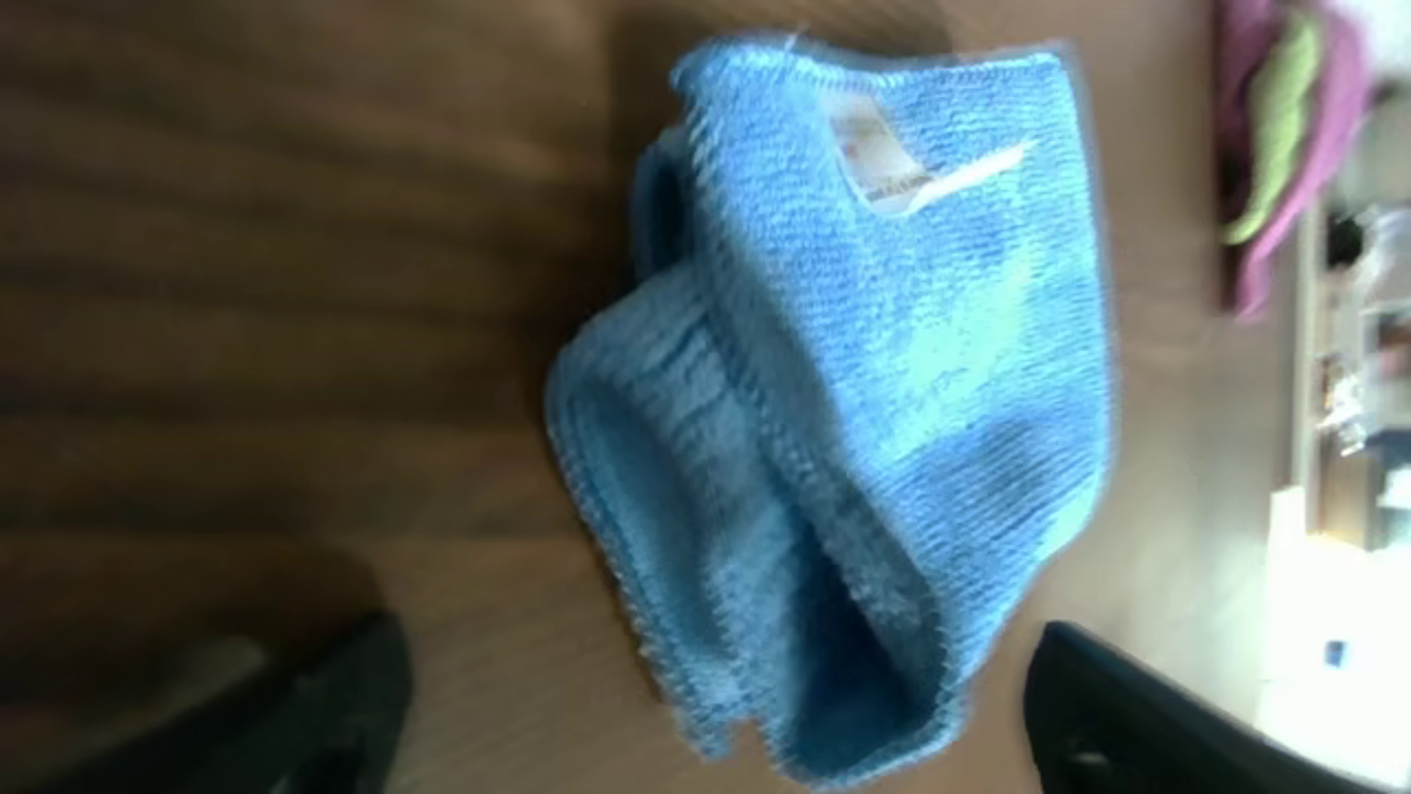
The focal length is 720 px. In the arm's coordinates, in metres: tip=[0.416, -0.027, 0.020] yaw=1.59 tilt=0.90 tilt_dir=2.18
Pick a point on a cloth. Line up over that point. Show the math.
Cloth: pixel (830, 404)
Going straight down, the gripper lands at: (555, 600)
Offset right in the image ≈ 0.021 m
Offset up in the image ≈ 0.034 m
Image right, in the arm's axes = (cos(yaw), sin(yaw)) = (cos(1.59), sin(1.59)) = (-0.019, 1.000)
Image up, in the arm's axes = (-sin(yaw), cos(yaw)) = (-1.000, -0.019)
Move = offset right * image right + offset up * image up = 0.021 * (-0.019, 1.000) + 0.034 * (-1.000, -0.019) = (-0.034, 0.020) m
Goal = tip + move = (0.416, -0.027) + (-0.034, 0.020) = (0.382, -0.007) m
Length of the move = sqrt((-0.034)^2 + 0.020^2) = 0.039 m
Lined up already (within 0.02 m)? 0.039 >= 0.02, so no
